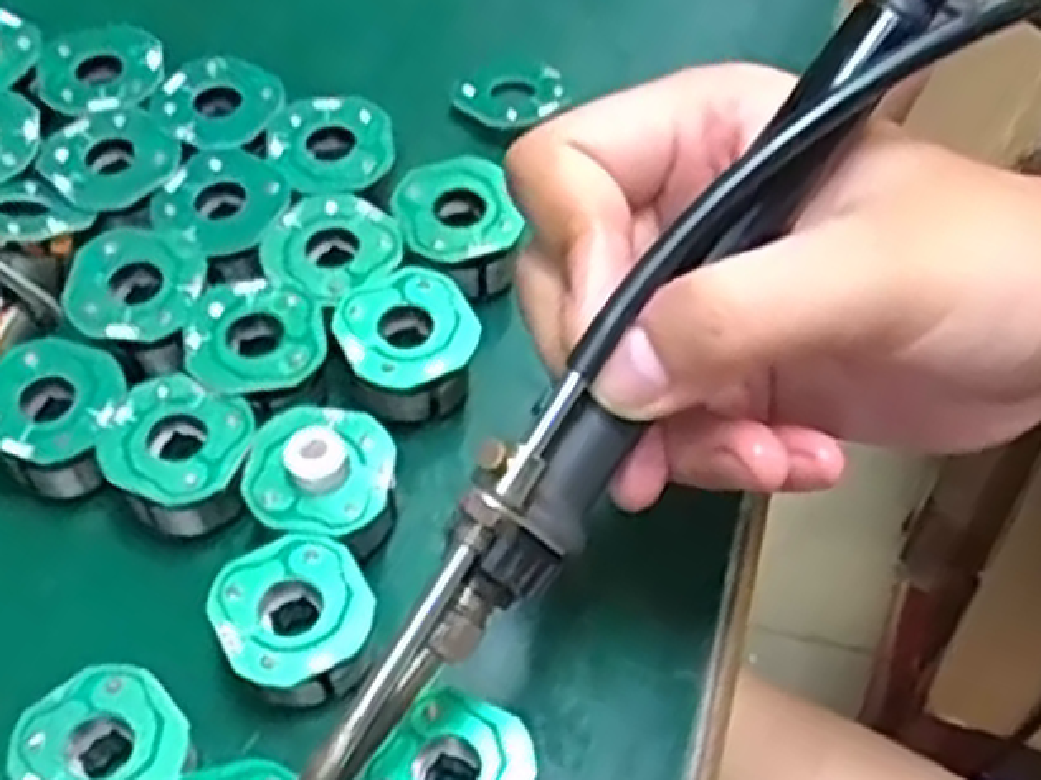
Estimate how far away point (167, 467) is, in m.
0.272
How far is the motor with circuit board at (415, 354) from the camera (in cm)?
29.6
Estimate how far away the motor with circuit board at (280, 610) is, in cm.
26.2
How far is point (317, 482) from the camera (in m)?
0.262
